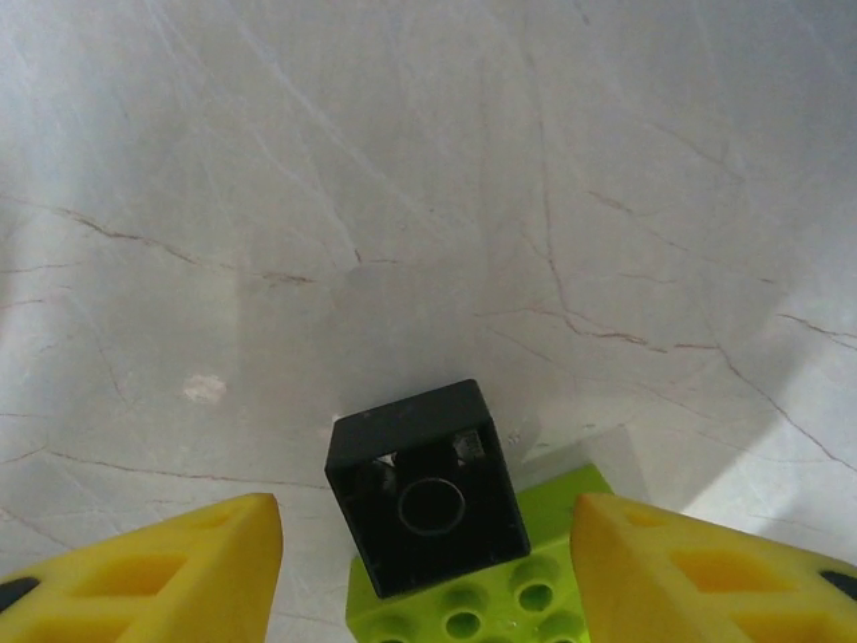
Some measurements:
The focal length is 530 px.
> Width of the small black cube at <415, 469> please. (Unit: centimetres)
3.2 centimetres
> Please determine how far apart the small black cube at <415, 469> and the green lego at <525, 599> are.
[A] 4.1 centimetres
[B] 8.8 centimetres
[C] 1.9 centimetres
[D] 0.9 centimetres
A
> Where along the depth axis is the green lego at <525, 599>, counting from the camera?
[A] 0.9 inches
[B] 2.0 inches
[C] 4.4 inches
C
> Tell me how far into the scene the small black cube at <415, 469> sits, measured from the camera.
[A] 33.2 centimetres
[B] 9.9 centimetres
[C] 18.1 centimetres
B
